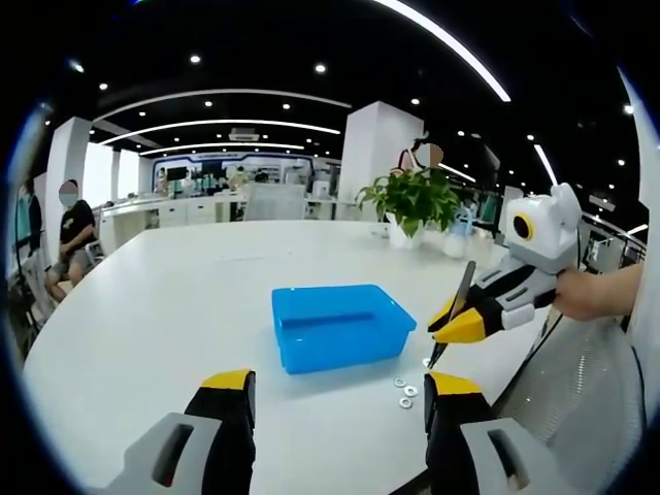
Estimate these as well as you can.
Taking 1 metre as the threshold, is the spot at pixel (344,156) beyond it from the camera? Answer yes or no.
yes
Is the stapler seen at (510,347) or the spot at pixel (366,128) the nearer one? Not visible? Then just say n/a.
n/a
Give the pixel coordinates of any container. Not visible? Then just say n/a.
(339,348)
Farther one, the spot at pixel (207,186) or the spot at pixel (367,430)?
the spot at pixel (207,186)
